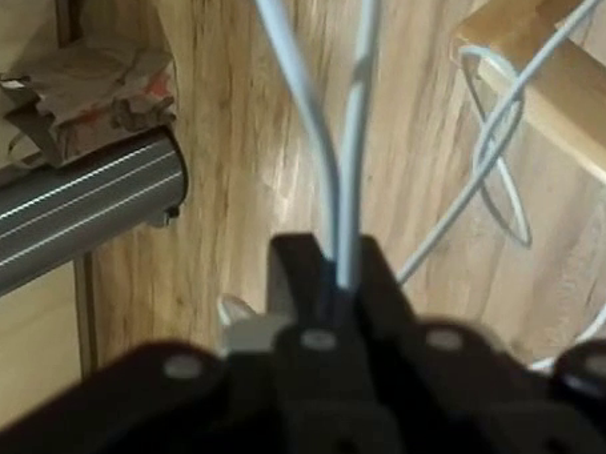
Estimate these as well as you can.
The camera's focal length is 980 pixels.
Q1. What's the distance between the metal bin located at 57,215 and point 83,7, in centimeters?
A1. 61.6 cm

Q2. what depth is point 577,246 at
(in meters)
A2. 1.846 m

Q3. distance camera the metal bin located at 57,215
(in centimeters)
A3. 236.4 cm

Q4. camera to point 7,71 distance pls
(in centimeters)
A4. 246.0 cm

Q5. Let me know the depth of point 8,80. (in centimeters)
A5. 227.1 cm

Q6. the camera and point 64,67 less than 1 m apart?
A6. no

